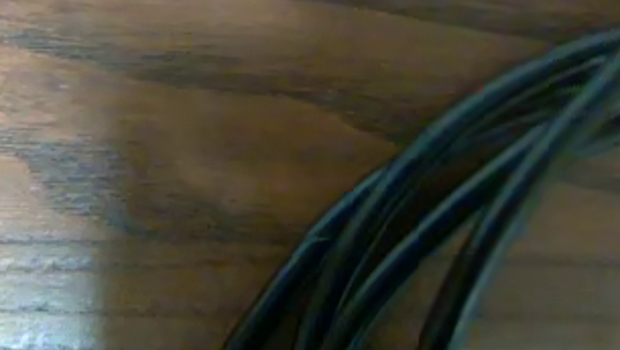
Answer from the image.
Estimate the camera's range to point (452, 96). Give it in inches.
about 3.7 in
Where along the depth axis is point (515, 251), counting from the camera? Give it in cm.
about 9.6 cm
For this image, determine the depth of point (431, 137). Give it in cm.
about 9.2 cm
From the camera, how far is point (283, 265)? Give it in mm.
about 94 mm
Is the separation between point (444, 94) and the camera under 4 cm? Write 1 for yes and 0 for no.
0
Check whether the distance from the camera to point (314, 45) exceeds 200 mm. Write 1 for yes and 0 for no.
0
